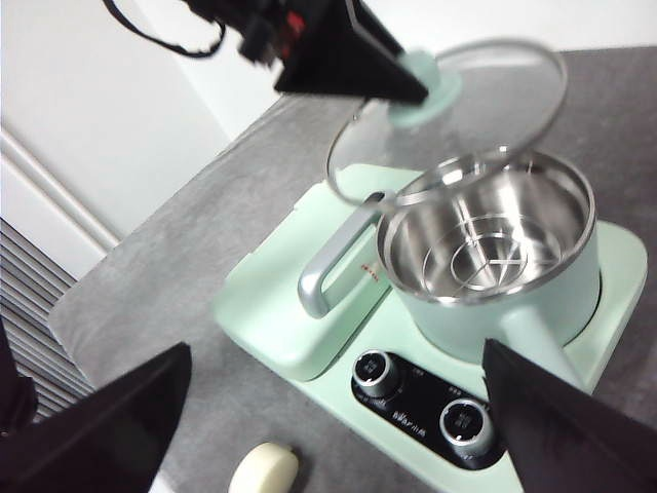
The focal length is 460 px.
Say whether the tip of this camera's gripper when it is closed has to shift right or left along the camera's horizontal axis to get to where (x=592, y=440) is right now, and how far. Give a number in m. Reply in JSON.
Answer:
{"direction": "right", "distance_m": 0.042}

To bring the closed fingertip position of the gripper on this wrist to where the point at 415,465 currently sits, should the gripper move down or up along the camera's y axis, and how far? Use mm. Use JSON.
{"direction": "down", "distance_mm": 125}

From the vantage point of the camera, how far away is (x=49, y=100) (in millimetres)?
1303

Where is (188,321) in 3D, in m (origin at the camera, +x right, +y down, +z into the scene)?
(-0.202, 0.105, 0.633)

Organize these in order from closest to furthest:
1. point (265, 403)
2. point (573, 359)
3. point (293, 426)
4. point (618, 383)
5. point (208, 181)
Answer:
point (573, 359) → point (618, 383) → point (293, 426) → point (265, 403) → point (208, 181)

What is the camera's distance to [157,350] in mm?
620

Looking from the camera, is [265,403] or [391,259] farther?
[265,403]

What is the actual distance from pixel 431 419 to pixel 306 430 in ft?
0.50

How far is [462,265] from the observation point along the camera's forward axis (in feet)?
1.17

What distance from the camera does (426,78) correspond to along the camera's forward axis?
0.986 ft

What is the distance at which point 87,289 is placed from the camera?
81.9cm

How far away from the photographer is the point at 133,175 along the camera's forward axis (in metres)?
1.52

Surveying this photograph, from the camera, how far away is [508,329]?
11.86 inches

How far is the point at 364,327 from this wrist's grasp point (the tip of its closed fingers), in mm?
309

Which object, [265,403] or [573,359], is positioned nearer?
[573,359]

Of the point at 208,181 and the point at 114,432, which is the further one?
the point at 208,181

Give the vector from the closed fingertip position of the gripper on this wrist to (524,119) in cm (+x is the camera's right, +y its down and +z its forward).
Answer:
(11.6, -10.8, 16.7)

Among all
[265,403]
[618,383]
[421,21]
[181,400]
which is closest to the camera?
[181,400]

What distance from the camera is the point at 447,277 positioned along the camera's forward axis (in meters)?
0.35

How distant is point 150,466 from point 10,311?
1.60 m

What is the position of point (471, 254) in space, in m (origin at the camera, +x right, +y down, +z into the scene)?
(0.104, 0.007, 0.356)

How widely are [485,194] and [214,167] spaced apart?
0.71 m

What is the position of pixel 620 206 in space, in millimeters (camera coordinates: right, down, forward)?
(282, -38, 462)

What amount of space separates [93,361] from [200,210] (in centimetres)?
30.8

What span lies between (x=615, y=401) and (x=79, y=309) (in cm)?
77.5

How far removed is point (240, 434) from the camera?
474 mm

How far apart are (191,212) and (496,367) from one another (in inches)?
31.80
